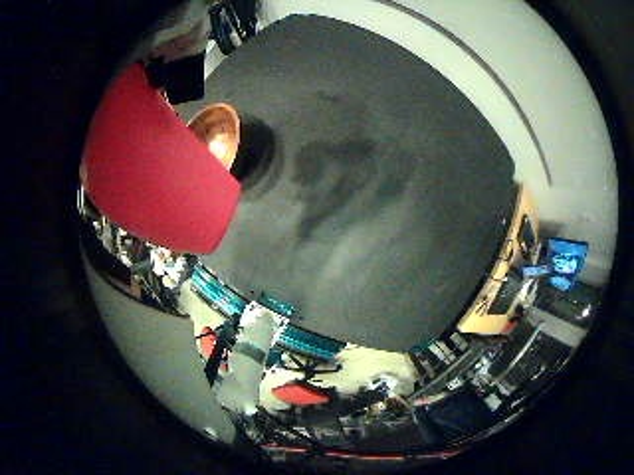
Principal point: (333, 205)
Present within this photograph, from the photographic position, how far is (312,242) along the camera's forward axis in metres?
0.31

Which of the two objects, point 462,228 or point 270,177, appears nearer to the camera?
point 270,177

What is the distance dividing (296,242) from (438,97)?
22.47 inches

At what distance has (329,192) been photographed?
0.32 meters

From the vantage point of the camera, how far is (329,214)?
320 mm

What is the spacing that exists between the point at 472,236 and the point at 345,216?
38.2cm

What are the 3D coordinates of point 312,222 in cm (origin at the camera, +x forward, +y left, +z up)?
(31.5, 7.5, -4.4)

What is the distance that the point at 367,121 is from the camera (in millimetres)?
333

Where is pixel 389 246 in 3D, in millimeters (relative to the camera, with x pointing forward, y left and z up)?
(331, -97, -102)

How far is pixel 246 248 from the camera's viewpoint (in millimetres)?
298

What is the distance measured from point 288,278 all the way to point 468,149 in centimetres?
60.6

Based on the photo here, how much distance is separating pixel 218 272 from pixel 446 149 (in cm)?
68.7

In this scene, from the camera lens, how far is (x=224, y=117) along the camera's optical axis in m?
0.24

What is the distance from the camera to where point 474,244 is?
358mm

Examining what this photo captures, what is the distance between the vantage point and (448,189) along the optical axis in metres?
0.35

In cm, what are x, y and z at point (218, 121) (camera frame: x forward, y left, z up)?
(24.0, 28.3, 17.7)

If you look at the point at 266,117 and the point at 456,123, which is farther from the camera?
the point at 456,123

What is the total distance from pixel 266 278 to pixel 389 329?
0.35 meters

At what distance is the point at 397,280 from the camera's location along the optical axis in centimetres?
33.1

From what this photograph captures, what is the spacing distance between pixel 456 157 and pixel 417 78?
0.28m

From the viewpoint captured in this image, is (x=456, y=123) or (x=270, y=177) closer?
(x=270, y=177)
